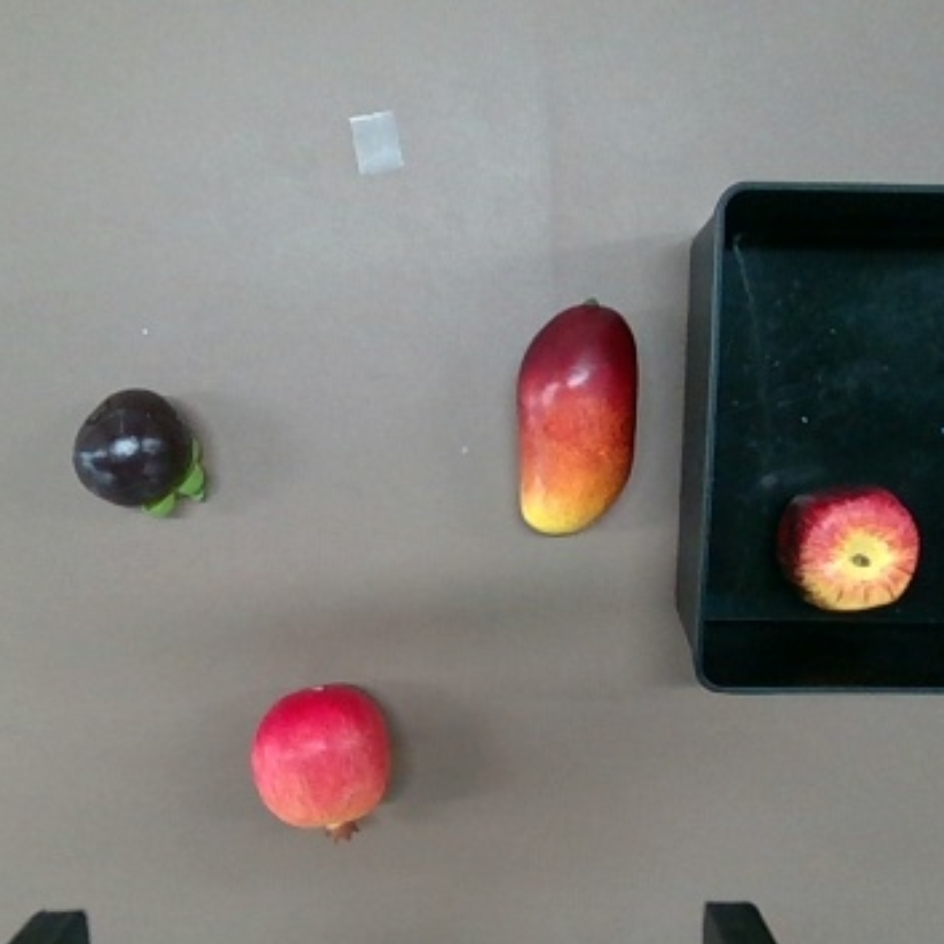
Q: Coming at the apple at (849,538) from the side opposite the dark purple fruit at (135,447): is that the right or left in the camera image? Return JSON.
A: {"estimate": "right"}
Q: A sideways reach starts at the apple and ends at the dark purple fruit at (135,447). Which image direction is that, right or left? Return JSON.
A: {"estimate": "left"}
